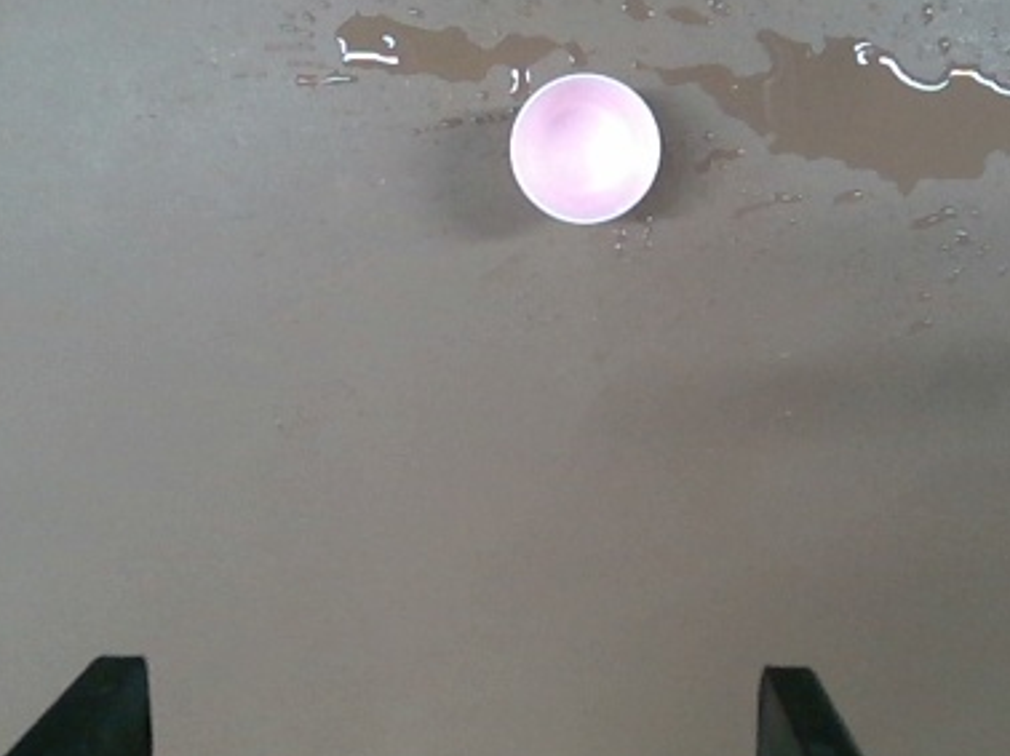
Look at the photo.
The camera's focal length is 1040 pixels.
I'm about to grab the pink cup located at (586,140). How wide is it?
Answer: Around 0.078 meters, I'd say.
